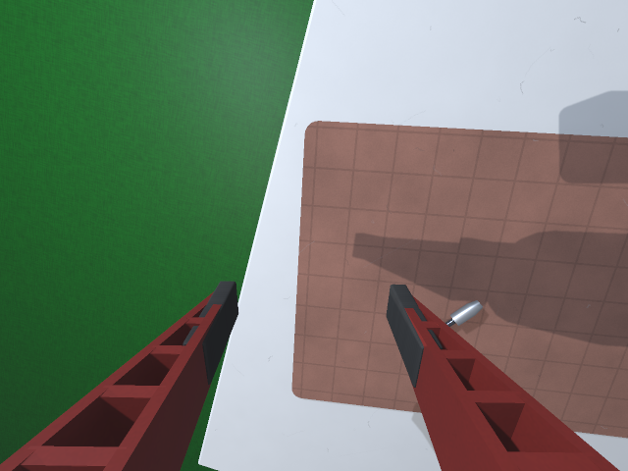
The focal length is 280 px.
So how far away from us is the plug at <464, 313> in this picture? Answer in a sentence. From where the picture was taken, the plug at <464, 313> is about 0.203 metres away.
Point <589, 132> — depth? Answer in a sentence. Relative to the camera, point <589, 132> sits at a depth of 0.177 metres.
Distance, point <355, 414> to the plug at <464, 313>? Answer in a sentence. Point <355, 414> and the plug at <464, 313> are 0.130 metres apart.
